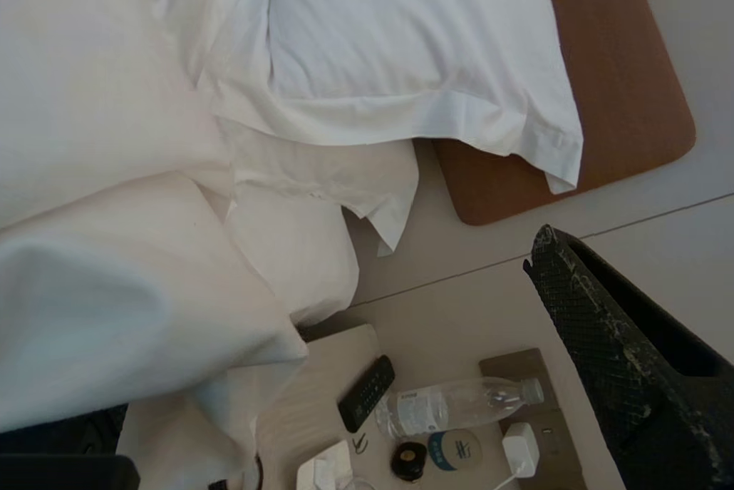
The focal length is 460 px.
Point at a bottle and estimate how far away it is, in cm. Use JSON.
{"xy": [460, 405], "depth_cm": 65.0}
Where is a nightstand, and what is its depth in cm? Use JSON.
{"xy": [321, 399], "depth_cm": 60.9}
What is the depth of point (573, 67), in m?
0.618
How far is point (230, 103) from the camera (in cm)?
42.1
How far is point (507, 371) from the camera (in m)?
0.690
